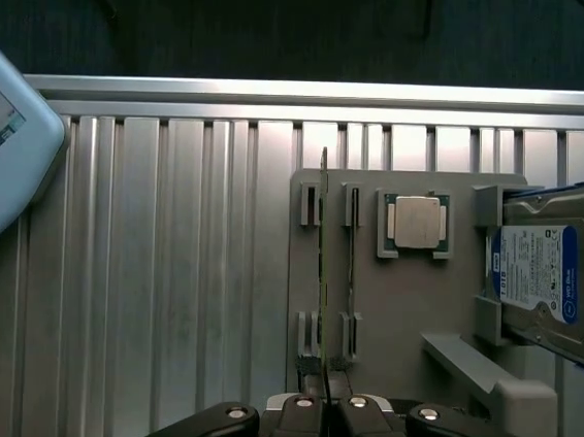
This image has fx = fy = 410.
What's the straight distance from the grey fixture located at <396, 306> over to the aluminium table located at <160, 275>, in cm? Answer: 20.7 cm
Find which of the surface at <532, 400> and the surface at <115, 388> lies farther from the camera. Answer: The surface at <115, 388>
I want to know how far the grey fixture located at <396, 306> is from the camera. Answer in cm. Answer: 34.7 cm
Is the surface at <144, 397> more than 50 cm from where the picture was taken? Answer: No
